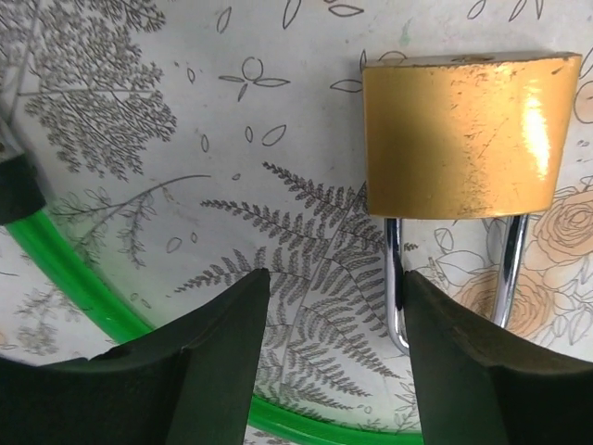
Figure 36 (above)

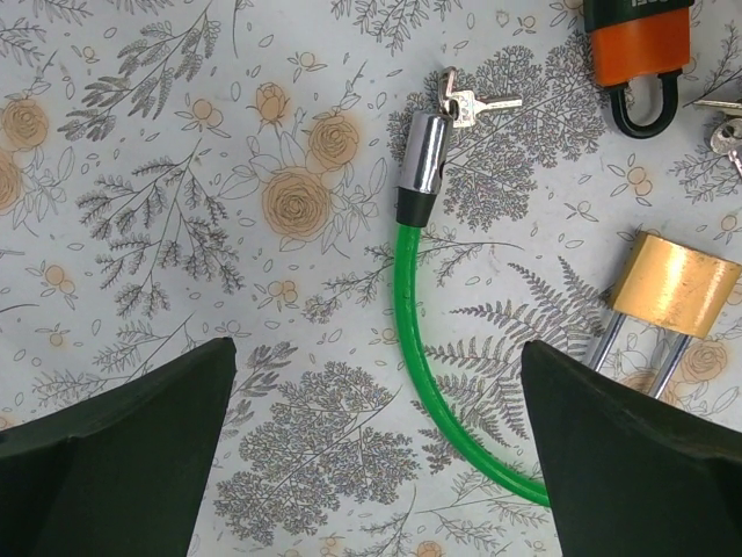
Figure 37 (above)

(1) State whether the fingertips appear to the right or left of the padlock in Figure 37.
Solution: left
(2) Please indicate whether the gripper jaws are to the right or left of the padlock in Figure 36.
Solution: left
